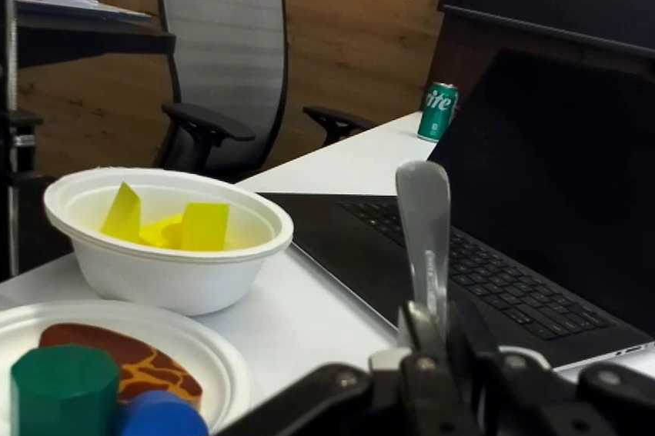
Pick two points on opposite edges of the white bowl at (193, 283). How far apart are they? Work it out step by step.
True span ~ 12.3 cm
Edge pixels: (47, 214), (263, 260)
Apparent span = sqrt((263 - 47)**2 + (260 - 214)**2) = 221 px
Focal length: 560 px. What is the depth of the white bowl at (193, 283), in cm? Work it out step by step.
Depth = focal length * true span / apparent span = 560 * 12.3 / 221 = 31.2 cm
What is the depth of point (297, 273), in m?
0.463
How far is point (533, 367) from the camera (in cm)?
12.7
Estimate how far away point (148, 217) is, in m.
0.415
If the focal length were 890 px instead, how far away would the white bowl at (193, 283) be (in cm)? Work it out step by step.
Depth = focal length * true span / apparent span = 890 * 12.3 / 221 = 49.5 cm
